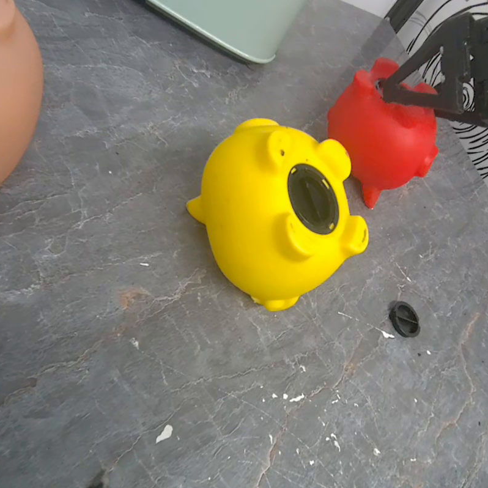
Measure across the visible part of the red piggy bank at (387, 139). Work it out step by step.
Real size ≈ 10.8 cm
Edge pixels: (352, 82), (411, 177)
Apparent size = sqrt((411 - 352)^2 + (177 - 82)^2) = 112 px
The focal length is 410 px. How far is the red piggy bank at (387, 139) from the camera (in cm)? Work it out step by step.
Distance from the camera = focal length * real size / apparent size = 410 * 10.8 / 112 = 39.5 cm
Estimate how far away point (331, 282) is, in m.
0.377
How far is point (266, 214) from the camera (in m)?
0.246
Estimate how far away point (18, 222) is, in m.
0.246
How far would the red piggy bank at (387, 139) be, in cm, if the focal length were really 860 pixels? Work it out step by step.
Distance from the camera = focal length * real size / apparent size = 860 * 10.8 / 112 = 82.9 cm
